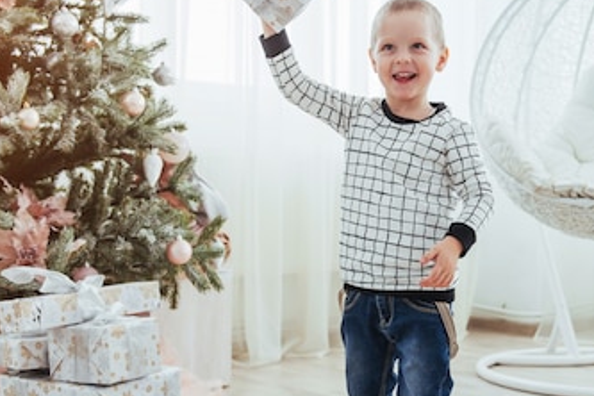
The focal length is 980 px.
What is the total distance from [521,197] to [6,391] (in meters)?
1.63

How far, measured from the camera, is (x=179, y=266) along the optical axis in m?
2.13

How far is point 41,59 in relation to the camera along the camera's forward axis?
7.00 ft

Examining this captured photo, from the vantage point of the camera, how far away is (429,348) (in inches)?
62.2

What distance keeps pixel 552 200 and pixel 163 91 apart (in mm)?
1191

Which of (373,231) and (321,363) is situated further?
(321,363)

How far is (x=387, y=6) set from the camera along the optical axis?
166 cm

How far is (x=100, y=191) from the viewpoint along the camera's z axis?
212cm

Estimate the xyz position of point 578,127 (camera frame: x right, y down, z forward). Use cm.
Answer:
(91, -23, 313)

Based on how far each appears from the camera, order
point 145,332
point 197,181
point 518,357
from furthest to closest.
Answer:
point 518,357
point 197,181
point 145,332

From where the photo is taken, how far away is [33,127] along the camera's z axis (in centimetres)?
198

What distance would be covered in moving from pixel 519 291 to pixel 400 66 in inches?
95.8

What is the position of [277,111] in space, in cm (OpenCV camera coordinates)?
(-6, -28, 324)

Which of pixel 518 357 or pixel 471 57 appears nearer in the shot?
pixel 518 357

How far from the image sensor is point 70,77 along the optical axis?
211 cm

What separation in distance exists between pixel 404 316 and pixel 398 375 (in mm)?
114

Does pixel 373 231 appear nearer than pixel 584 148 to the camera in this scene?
Yes

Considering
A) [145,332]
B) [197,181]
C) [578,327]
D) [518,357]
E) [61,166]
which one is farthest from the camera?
[578,327]

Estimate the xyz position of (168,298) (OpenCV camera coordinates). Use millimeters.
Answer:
(-294, 232, 2284)

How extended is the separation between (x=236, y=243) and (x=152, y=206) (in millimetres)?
1026

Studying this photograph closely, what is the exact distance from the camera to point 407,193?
5.33 ft

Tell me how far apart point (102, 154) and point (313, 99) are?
0.58 m

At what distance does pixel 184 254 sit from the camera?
2.08 m
